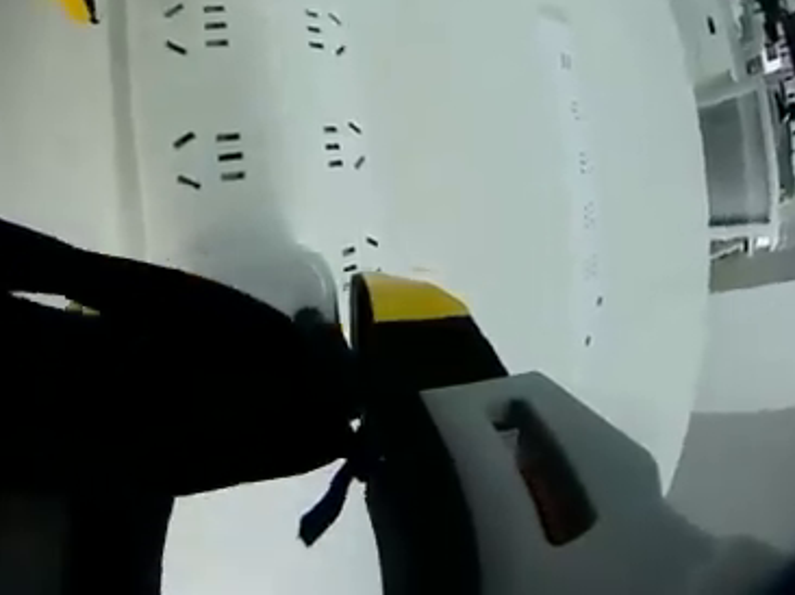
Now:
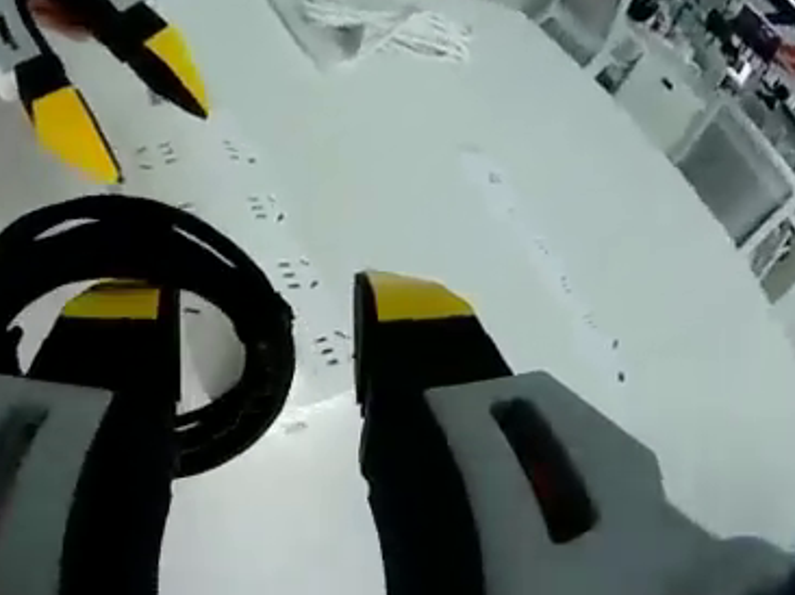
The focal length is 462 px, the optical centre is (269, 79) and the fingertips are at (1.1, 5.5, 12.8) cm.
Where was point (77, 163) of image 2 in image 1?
out of view
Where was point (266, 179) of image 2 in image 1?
out of view
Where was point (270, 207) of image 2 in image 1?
[330, 32]
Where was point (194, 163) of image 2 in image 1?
out of view
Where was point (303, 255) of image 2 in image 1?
[354, 117]
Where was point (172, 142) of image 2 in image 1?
out of view
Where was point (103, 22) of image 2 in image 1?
out of view
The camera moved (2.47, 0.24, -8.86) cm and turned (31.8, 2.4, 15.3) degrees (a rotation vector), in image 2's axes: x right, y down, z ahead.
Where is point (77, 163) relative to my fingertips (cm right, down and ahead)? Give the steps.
Same point in image 1: out of view, so can't triangulate
Estimated depth ≈ 18.4 cm
Right of the camera ≈ -8.3 cm
Down from the camera ≈ 3.6 cm
Offset = (right, down, depth) − fingertips = (-8.3, 3.6, 18.4) − (1.1, 5.5, 12.8) = (-9.4, -1.9, 5.6) cm
Between the fingers? no
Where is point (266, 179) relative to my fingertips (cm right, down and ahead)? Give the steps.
Same point in image 1: out of view, so can't triangulate
Estimated depth ≈ 27.7 cm
Right of the camera = (x − centre x) × depth ÷ focal length = (266 − 269) × 27.7 ÷ 462 = -0.2 cm
Down from the camera = (y − centre y) × depth ÷ focal length = (179 − 79) × 27.7 ÷ 462 = 6.0 cm
Offset = (right, down, depth) − fingertips = (-0.2, 6.0, 27.7) − (1.1, 5.5, 12.8) = (-1.3, 0.5, 14.9) cm
Between the fingers? no
